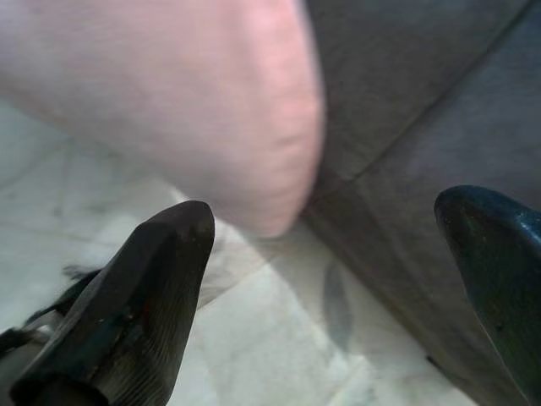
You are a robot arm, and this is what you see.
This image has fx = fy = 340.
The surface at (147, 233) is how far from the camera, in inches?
Around 2.9 in.
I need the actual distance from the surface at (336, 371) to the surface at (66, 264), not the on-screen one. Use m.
Around 0.594 m.
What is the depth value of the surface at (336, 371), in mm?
Around 742 mm.
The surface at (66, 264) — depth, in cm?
Around 61.2 cm.
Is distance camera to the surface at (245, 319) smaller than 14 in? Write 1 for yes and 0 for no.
0
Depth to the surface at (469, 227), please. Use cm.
Around 8.3 cm.
